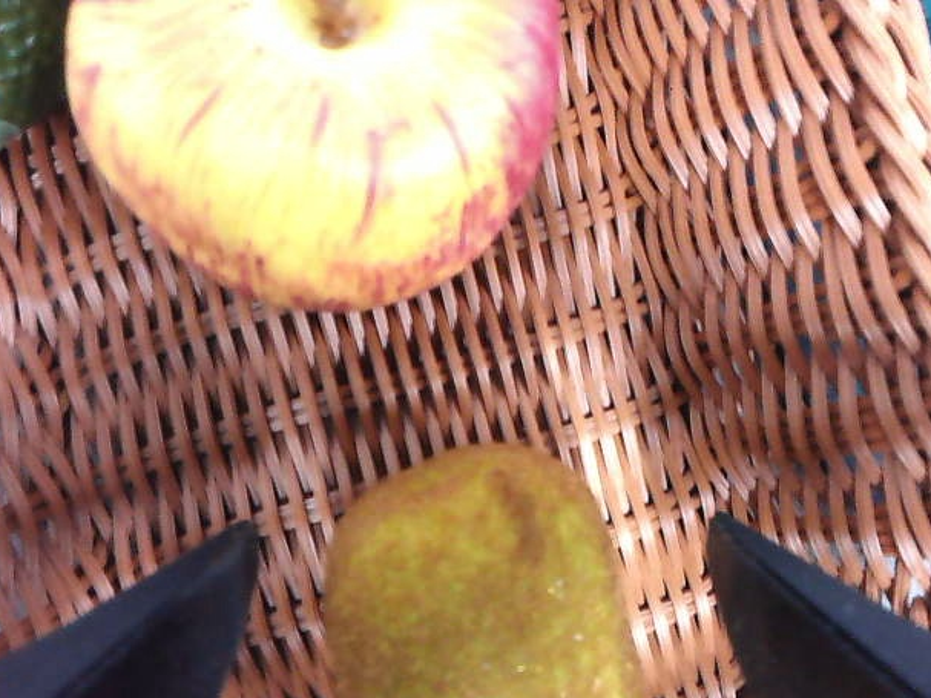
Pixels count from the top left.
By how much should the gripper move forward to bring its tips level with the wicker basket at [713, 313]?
3.4 cm
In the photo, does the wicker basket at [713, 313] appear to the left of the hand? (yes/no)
no
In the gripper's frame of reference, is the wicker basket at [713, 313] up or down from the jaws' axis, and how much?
up by 3.1 cm
